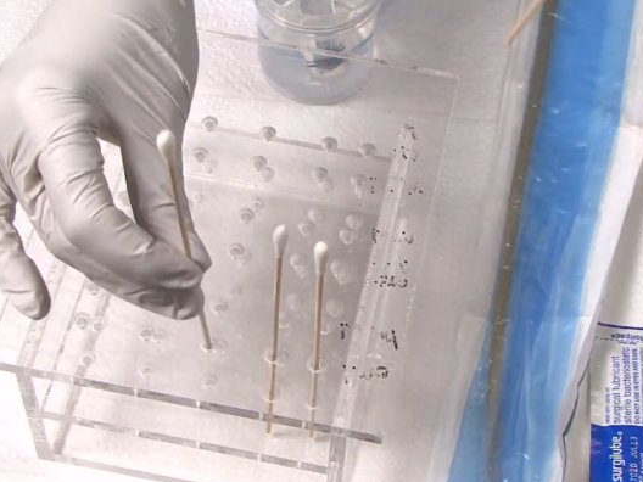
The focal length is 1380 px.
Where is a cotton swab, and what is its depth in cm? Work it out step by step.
Position in the image: (173, 179)
Edges: (163, 130), (210, 349)
Size in pixels = √((210 − 163)² + (349 − 130)²) = 224 px
Physical size ≈ 13.0 cm
Depth = focal length × physical size / size in pixels = 1380 × 13.0 / 224 = 80.1 cm
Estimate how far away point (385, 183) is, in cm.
105.7
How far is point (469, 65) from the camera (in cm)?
115.7
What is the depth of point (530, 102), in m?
1.151
